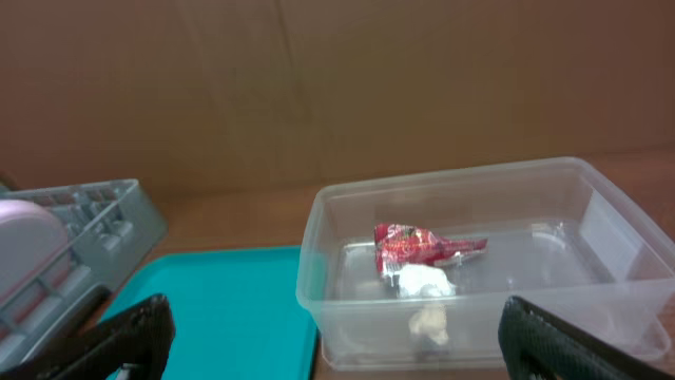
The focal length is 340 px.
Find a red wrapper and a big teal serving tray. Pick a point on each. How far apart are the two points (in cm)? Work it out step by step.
Red wrapper: at (406, 243), depth ≈ 42.2 cm
Big teal serving tray: at (245, 326), depth ≈ 41.4 cm
Difference in the image plane ≈ 22.1 cm
Depth difference = 42.2 − 41.4 = 0.8 cm
Straight-line distance = √(difference in the image plane² + depth difference²) = √(22.1² + 0.8²) = 22.1 cm
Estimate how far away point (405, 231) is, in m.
0.425
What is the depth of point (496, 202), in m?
0.429
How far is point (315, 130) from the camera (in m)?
0.594
